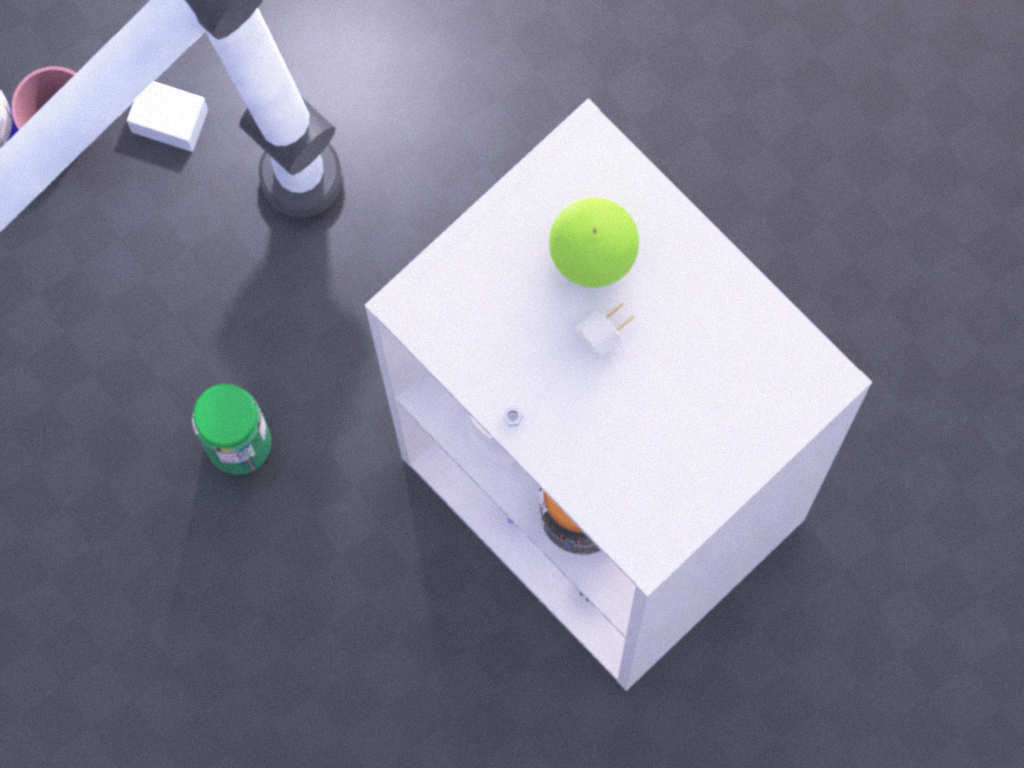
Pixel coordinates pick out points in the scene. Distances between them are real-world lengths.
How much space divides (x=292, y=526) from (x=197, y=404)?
7.25 inches

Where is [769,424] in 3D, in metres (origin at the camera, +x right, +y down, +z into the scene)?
(0.192, 0.030, 2.401)

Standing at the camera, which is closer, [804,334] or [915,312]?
[804,334]

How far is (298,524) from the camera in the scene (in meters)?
3.041

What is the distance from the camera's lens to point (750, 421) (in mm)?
2402

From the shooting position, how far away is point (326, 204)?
3086mm

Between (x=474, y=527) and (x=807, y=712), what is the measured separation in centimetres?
35.6

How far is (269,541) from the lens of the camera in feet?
9.966

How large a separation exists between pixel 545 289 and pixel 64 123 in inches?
15.72

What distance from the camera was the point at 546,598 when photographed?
301.1 centimetres

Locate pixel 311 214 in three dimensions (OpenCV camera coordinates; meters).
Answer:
(-0.193, -0.163, 3.091)

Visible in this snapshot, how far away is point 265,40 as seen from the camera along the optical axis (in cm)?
261.4

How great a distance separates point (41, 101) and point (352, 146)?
302mm

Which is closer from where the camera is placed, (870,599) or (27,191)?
(27,191)

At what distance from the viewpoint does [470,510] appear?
302.9 centimetres

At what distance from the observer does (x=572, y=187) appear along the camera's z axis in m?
2.440

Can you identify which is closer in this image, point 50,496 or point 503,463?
point 503,463

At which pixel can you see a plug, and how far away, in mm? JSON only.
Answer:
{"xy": [600, 332], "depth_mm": 2391}

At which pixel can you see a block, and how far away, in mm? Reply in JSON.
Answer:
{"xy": [168, 116], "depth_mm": 3079}
